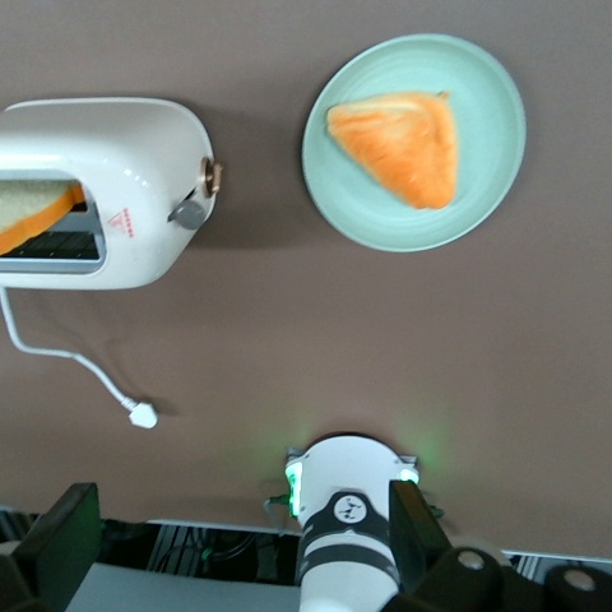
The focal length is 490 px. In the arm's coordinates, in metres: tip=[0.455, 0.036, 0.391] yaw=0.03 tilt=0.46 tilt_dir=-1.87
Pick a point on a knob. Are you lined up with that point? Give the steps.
Knob: pixel (190, 213)
Spot straight below the gripper: (331, 151)
Offset right in the image ≈ -0.100 m
Offset up in the image ≈ -0.015 m
Image right, in the arm's axes = (cos(yaw), sin(yaw)) = (cos(0.03), sin(0.03)) = (1.000, 0.030)
Image up, in the arm's axes = (-sin(yaw), cos(yaw)) = (-0.030, 1.000)
Move = offset right * image right + offset up * image up = -0.100 * (1.000, 0.030) + (-0.015) * (-0.030, 1.000) = (-0.100, -0.018) m
Goal = tip + move = (0.455, 0.036) + (-0.100, -0.018) = (0.355, 0.018) m
Length of the move = sqrt((-0.100)^2 + (-0.018)^2) = 0.102 m
Lined up (within 0.02 m)? 0.102 >= 0.02, so no
